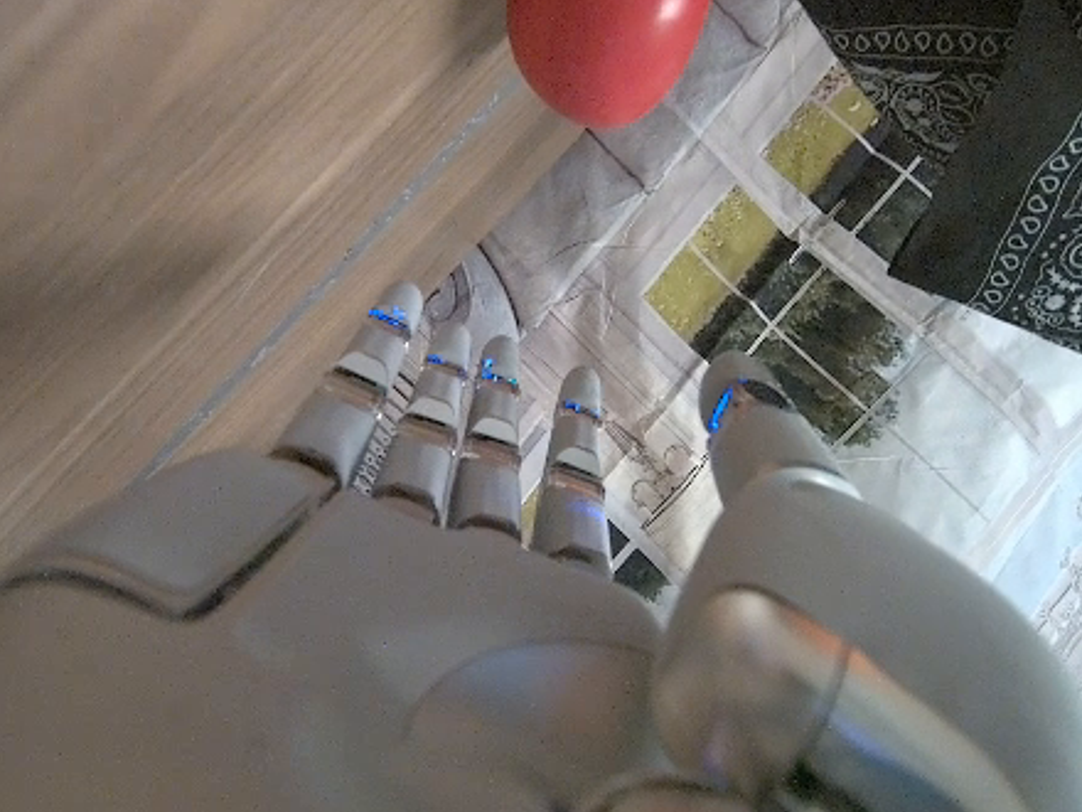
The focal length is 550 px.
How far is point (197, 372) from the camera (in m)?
0.262
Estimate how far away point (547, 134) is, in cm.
46.0
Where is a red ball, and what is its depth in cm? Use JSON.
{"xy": [608, 3], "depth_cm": 18.1}
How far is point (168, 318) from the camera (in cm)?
20.5
